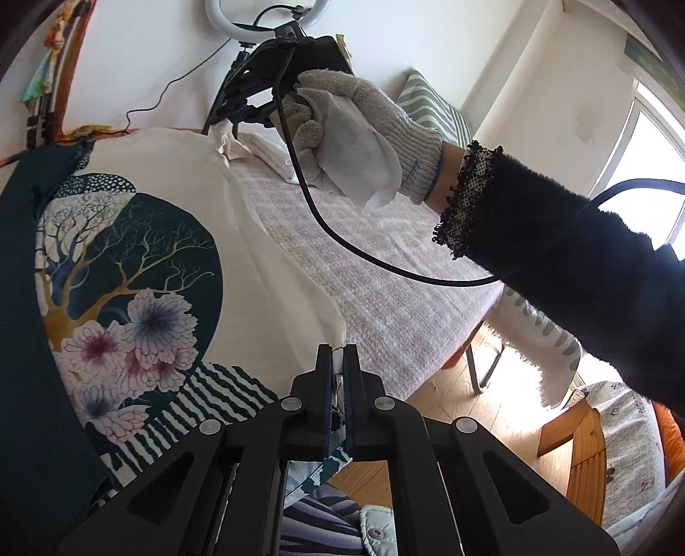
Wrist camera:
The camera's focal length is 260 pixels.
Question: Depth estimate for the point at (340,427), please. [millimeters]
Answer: 127 mm

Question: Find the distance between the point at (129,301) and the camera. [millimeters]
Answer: 140 mm

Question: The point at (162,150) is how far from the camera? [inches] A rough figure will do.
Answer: 12 in

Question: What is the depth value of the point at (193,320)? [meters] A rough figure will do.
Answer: 0.16 m

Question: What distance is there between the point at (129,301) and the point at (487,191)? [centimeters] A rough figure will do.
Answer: 27 cm

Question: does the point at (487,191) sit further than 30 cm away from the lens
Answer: nope

